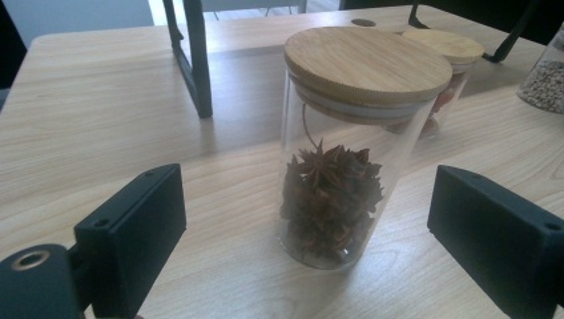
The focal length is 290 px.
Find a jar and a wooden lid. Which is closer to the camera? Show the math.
Jar: at (367, 79), depth ≈ 10.3 cm
Wooden lid: at (459, 48), depth ≈ 23.0 cm
Comparison: 10.3 < 23.0
Closer: jar
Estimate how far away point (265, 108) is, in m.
0.300
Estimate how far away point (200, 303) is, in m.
0.159
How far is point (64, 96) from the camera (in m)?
0.292
